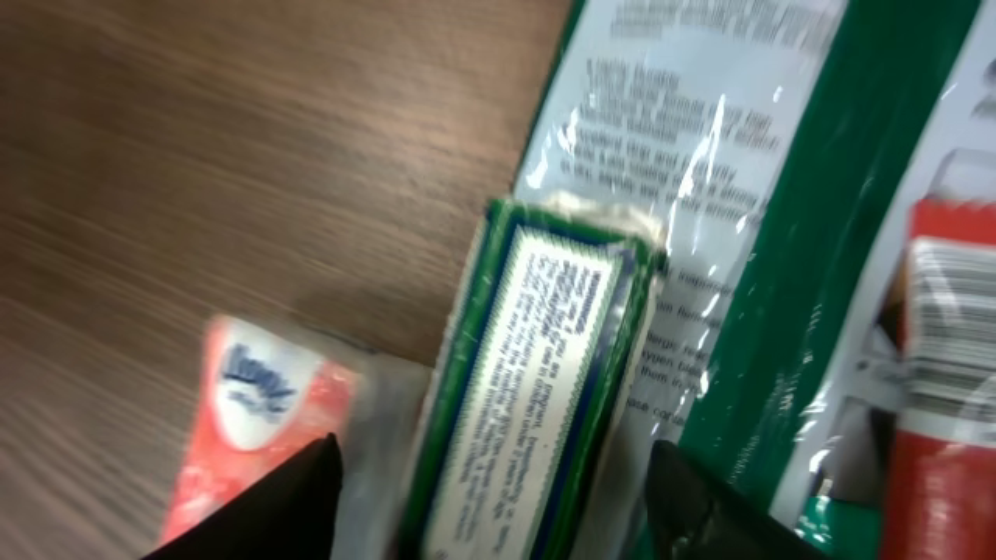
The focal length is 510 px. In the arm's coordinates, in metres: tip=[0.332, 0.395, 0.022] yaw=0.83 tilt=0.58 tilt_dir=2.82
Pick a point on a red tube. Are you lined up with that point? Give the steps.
Red tube: pixel (942, 391)
Going straight down, the gripper lands at: (492, 463)
Gap right in the image ≈ 0.075 m
Gap up in the image ≈ 0.016 m
Image right, in the arm's axes = (cos(yaw), sin(yaw)) = (cos(0.83), sin(0.83)) = (0.675, 0.738)
Image up, in the arm's axes = (-sin(yaw), cos(yaw)) = (-0.738, 0.675)
Move = gap right × image right + gap up × image up = 0.075 × (0.675, 0.738) + 0.016 × (-0.738, 0.675) = (0.039, 0.066) m
Goal = tip + move = (0.332, 0.395) + (0.039, 0.066) = (0.371, 0.461) m
Distance to move = √(0.039² + 0.066²) = 0.077 m
Lined up (within 0.02 m)? 0.077 ≥ 0.02, so no
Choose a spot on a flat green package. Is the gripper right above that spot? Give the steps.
Flat green package: pixel (778, 234)
Going straight down, the gripper lands at: (492, 463)
Gap right in the image ≈ 0.054 m
Gap up in the image ≈ 0.044 m
Image right, in the arm's axes = (cos(yaw), sin(yaw)) = (cos(0.83), sin(0.83)) = (0.675, 0.738)
Image up, in the arm's axes = (-sin(yaw), cos(yaw)) = (-0.738, 0.675)
Move = gap right × image right + gap up × image up = 0.054 × (0.675, 0.738) + 0.044 × (-0.738, 0.675) = (0.004, 0.070) m
Goal = tip + move = (0.332, 0.395) + (0.004, 0.070) = (0.336, 0.465) m
Distance to move = √(0.004² + 0.070²) = 0.070 m
Lined up (within 0.02 m)? 0.070 ≥ 0.02, so no
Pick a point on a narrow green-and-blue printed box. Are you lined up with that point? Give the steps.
Narrow green-and-blue printed box: pixel (529, 374)
Going straight down, the gripper lands at: (492, 463)
Gap right in the image ≈ 0.009 m
Gap up in the image ≈ 0.018 m
Image right, in the arm's axes = (cos(yaw), sin(yaw)) = (cos(0.83), sin(0.83)) = (0.675, 0.738)
Image up, in the arm's axes = (-sin(yaw), cos(yaw)) = (-0.738, 0.675)
Move = gap right × image right + gap up × image up = 0.009 × (0.675, 0.738) + 0.018 × (-0.738, 0.675) = (-0.007, 0.019) m
Goal = tip + move = (0.332, 0.395) + (-0.007, 0.019) = (0.325, 0.414) m
Distance to move = √((-0.007)² + 0.019²) = 0.02025 m
Lined up (within 0.02 m)? 0.02025 ≥ 0.02, so no
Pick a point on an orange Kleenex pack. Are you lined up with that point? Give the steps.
Orange Kleenex pack: pixel (241, 411)
Going straight down, the gripper lands at: (492, 463)
Gap right in the image ≈ -0.059 m
Gap up in the image ≈ 0.007 m
Image right, in the arm's axes = (cos(yaw), sin(yaw)) = (cos(0.83), sin(0.83)) = (0.675, 0.738)
Image up, in the arm's axes = (-sin(yaw), cos(yaw)) = (-0.738, 0.675)
Move = gap right × image right + gap up × image up = -0.059 × (0.675, 0.738) + 0.007 × (-0.738, 0.675) = (-0.045, -0.039) m
Goal = tip + move = (0.332, 0.395) + (-0.045, -0.039) = (0.287, 0.356) m
Distance to move = √((-0.045)² + (-0.039)²) = 0.060 m
Lined up (within 0.02 m)? 0.060 ≥ 0.02, so no
